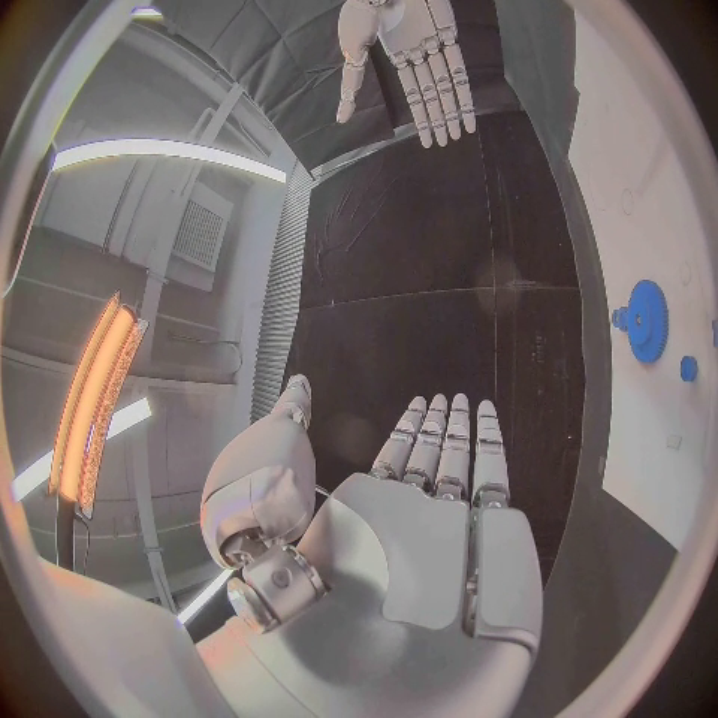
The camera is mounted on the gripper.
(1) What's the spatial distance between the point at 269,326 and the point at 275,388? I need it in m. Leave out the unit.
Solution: 0.315
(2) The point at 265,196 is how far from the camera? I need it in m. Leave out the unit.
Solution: 1.471
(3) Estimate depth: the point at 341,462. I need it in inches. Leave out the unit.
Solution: 32.8
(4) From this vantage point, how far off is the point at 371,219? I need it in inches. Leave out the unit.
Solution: 34.6
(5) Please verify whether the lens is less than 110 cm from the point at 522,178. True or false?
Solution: true
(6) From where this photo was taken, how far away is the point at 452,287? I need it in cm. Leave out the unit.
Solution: 69.3
